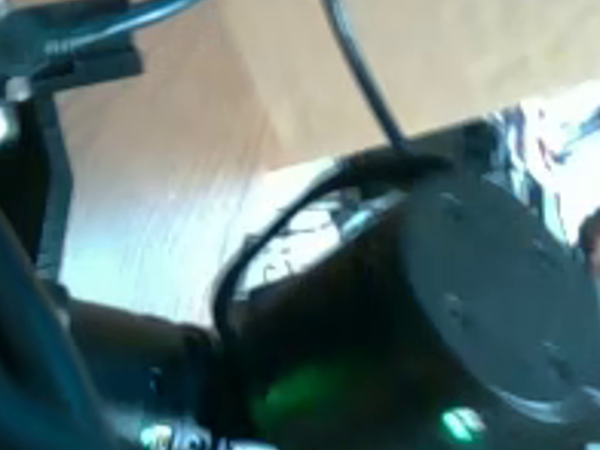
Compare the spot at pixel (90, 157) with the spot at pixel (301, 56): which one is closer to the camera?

the spot at pixel (90, 157)

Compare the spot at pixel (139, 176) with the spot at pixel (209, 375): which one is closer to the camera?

the spot at pixel (209, 375)

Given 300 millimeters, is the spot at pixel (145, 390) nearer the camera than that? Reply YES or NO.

YES

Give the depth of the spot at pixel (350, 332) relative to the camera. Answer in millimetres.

202 millimeters

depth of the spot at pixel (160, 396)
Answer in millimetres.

227 millimeters

